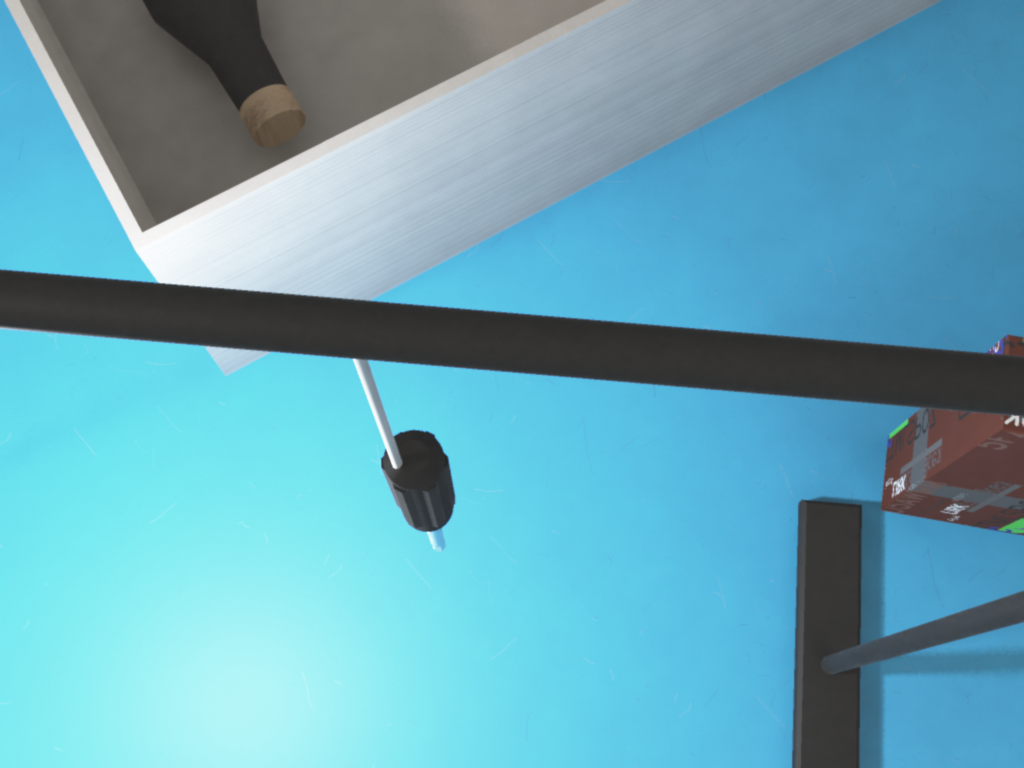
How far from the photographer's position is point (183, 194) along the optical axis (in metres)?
0.69

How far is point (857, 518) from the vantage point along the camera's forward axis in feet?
2.08

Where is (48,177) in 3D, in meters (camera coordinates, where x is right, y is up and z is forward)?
(-0.253, 0.113, 0.697)

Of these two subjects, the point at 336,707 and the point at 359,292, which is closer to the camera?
the point at 336,707

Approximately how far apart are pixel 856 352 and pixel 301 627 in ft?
1.60

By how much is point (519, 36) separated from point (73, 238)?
0.27 metres

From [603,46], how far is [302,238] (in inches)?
6.20

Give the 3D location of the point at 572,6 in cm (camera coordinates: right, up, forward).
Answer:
(3.4, 21.4, 72.6)

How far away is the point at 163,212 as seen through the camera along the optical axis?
688 mm

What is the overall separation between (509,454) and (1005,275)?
283mm

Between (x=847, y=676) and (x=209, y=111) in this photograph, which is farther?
(x=209, y=111)

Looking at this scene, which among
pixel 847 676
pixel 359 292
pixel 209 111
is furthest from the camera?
pixel 209 111

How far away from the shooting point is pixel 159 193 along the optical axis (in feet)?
2.27

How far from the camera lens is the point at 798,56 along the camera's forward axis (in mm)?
692

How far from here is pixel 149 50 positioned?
71.6cm

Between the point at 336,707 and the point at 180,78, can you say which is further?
the point at 180,78

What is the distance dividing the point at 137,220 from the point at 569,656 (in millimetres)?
289

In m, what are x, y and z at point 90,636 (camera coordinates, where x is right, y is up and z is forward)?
(-0.207, -0.124, 0.627)

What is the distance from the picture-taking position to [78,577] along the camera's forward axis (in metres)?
0.64

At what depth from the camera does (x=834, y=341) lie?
0.606ft

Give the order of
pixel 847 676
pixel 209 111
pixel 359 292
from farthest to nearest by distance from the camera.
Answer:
pixel 209 111 > pixel 359 292 > pixel 847 676

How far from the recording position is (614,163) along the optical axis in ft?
2.26

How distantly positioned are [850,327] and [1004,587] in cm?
15.2
